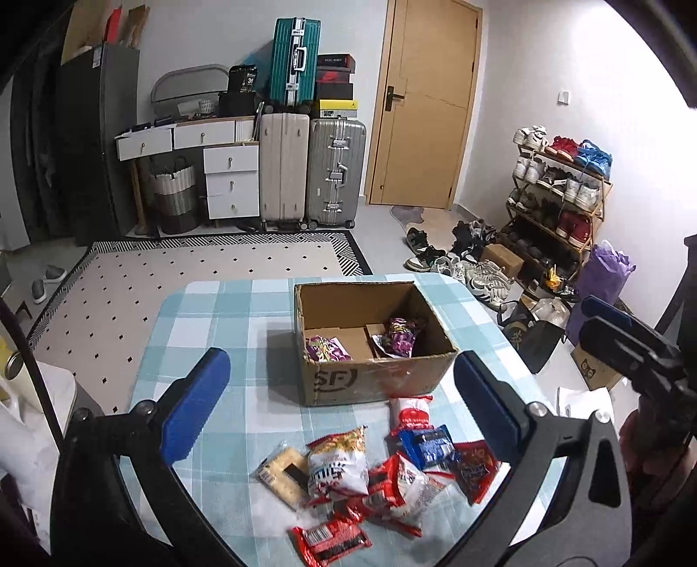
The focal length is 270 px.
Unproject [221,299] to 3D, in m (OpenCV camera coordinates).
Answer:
(-0.246, 0.054, 0.509)

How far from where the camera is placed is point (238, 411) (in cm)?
32.1

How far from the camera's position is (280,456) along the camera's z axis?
10.38 inches

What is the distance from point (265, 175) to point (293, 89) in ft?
1.887

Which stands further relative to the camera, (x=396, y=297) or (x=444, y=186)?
(x=444, y=186)

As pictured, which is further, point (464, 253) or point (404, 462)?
point (464, 253)

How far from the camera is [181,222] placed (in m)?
1.578

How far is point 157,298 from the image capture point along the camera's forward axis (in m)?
1.083

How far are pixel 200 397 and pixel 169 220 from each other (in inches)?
74.41

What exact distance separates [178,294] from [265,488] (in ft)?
1.402

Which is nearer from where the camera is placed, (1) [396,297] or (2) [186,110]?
(1) [396,297]

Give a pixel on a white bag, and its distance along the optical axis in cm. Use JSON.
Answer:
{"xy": [336, 467], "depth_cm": 22.0}

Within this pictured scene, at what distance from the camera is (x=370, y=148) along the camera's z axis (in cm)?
206.5

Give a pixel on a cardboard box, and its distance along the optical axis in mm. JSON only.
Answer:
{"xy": [375, 380], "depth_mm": 319}

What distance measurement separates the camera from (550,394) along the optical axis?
0.809m

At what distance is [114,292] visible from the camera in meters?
1.051

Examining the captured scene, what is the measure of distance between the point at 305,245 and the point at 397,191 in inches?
46.51

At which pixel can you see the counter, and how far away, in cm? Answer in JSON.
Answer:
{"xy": [218, 314], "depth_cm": 47.3}

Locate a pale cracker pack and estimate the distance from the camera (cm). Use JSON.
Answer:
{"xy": [283, 476], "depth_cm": 24.2}

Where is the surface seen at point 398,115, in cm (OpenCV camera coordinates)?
(47.4, -131.5, 192.8)

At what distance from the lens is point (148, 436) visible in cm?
5.0
